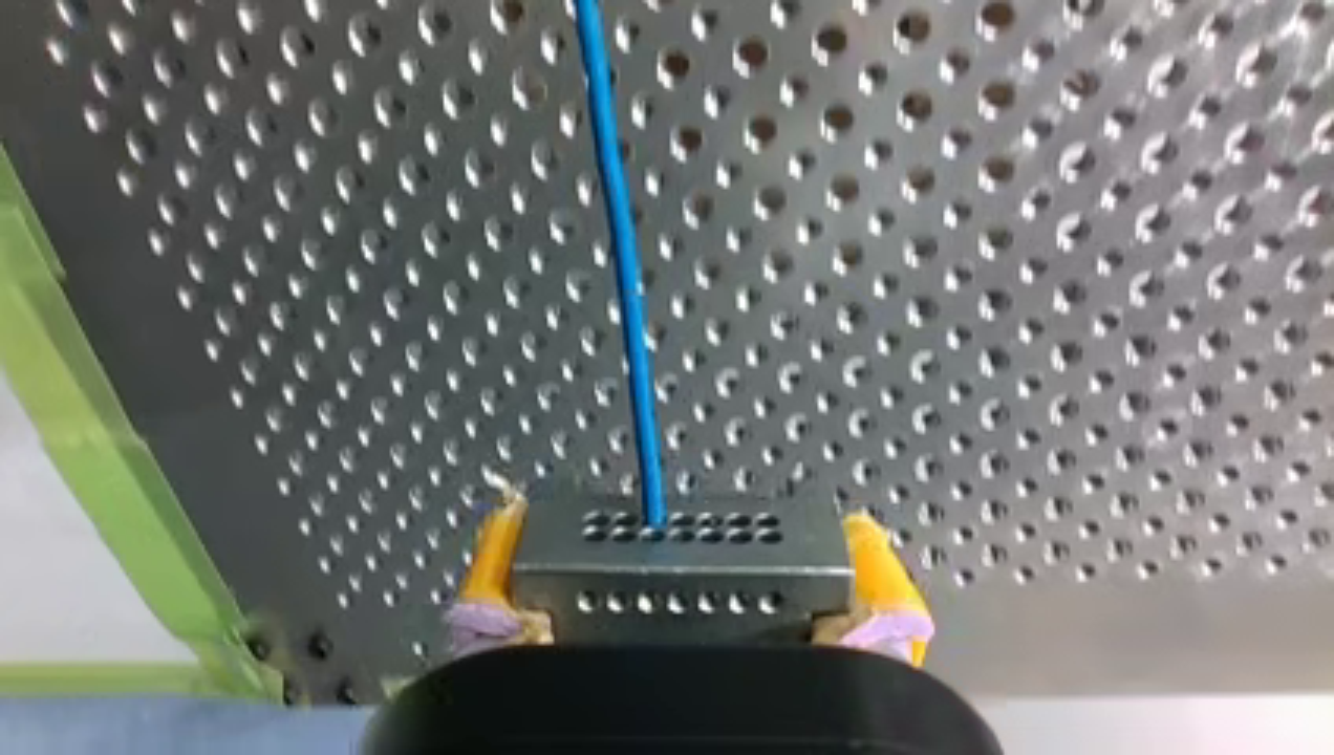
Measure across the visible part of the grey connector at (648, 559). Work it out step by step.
Actual span ≈ 4.1 cm
Edge pixels: (517, 559), (847, 559)
Apparent span = 847 - 517 = 330 px
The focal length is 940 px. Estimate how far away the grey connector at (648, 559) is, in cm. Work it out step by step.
Depth = focal length · actual span / apparent span = 940 · 4.1 / 330 = 11.7 cm
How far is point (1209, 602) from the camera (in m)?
0.329
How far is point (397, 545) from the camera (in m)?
0.363
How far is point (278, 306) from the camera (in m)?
0.308
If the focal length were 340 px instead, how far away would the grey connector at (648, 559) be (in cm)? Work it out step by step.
Depth = focal length · actual span / apparent span = 340 · 4.1 / 330 = 4.2 cm
